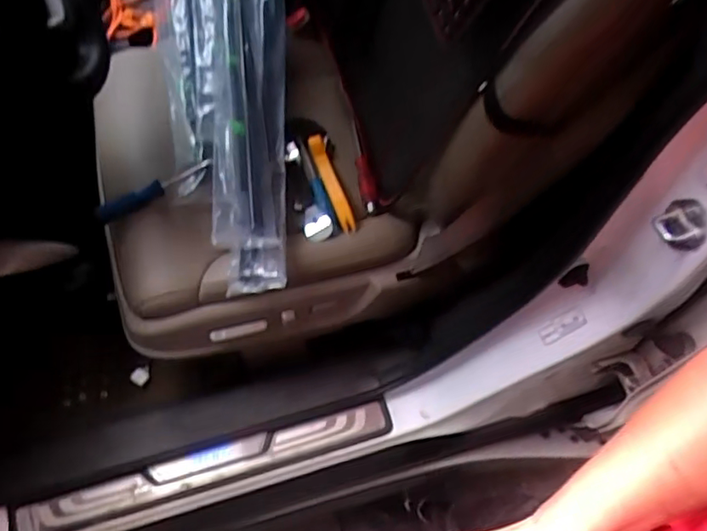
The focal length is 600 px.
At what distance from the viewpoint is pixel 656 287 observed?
0.697 m

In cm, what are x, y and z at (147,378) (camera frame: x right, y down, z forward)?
(-35.8, 19.6, 104.1)

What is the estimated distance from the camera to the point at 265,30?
1074 mm

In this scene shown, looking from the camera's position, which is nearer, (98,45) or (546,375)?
(98,45)

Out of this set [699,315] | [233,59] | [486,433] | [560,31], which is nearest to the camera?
[560,31]

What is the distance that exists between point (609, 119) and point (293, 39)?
0.631 m

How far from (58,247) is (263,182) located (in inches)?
16.26

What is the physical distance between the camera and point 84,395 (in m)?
1.003

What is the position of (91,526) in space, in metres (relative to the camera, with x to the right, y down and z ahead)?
(-0.397, 0.395, 0.905)

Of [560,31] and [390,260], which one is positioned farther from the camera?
[390,260]

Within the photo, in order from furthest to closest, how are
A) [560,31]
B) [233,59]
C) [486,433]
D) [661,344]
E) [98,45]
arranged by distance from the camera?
[486,433] → [233,59] → [661,344] → [98,45] → [560,31]

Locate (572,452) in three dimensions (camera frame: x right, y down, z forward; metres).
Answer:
(0.410, 0.350, 1.149)

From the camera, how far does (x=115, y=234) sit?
0.825 meters

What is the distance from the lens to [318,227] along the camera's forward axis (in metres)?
0.857

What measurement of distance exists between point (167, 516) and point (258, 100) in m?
0.693

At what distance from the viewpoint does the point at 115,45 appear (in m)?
1.051

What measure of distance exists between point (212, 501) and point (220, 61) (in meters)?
0.705

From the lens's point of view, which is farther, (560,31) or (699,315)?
(699,315)

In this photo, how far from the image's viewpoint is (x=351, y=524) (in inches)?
50.96

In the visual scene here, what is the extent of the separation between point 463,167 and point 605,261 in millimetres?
207

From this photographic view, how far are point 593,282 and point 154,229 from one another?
0.576 m

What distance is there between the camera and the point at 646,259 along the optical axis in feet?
2.286

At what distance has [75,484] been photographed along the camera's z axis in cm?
90.1
